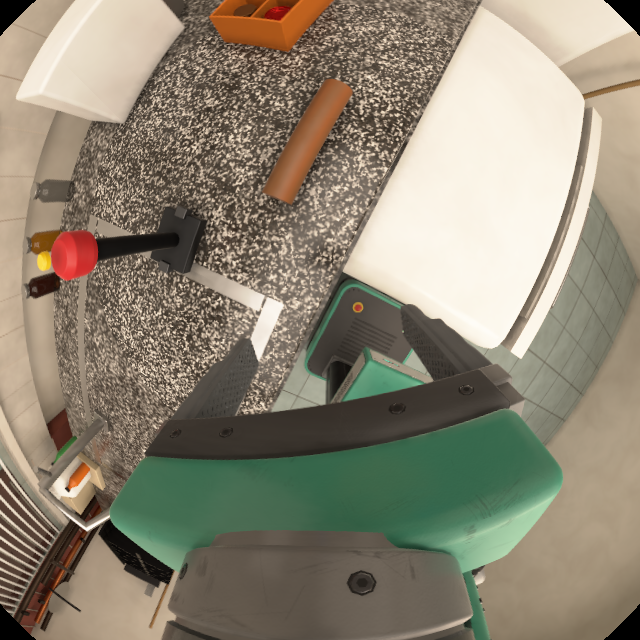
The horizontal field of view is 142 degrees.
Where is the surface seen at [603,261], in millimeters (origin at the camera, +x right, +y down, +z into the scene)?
(2466, -509, 1211)

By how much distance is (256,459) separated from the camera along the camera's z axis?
5.8 cm

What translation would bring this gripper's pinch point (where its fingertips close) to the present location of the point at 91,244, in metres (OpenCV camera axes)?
(-0.261, -0.097, 0.015)

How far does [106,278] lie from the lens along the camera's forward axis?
473 mm

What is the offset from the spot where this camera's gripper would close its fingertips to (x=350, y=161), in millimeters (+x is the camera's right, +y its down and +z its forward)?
(49, -293, 210)

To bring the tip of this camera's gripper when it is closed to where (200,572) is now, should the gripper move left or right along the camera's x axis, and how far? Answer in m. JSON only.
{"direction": "left", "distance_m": 0.024}

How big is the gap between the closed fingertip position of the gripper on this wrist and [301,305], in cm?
30.3

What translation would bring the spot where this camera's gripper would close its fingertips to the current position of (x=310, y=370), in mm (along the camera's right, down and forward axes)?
(-53, 241, 1092)

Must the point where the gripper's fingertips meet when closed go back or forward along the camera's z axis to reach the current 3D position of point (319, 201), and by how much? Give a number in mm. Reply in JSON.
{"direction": "forward", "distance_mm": 236}

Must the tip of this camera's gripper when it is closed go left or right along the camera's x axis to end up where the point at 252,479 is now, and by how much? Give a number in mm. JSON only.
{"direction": "left", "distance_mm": 20}

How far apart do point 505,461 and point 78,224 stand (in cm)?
81.8

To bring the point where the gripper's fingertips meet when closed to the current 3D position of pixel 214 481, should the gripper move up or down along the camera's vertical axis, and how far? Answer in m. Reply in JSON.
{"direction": "down", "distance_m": 0.026}

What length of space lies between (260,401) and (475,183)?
27.19 inches

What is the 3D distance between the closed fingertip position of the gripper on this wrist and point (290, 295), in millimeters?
304

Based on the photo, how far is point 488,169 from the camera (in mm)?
423

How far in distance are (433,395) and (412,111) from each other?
0.525m

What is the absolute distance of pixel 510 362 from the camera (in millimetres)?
1522

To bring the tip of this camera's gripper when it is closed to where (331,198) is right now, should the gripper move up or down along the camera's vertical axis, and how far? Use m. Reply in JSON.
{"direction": "up", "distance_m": 0.226}

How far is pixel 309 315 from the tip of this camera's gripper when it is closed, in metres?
0.306

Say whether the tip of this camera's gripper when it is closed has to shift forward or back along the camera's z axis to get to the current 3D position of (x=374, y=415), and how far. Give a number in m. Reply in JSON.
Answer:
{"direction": "back", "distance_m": 0.121}
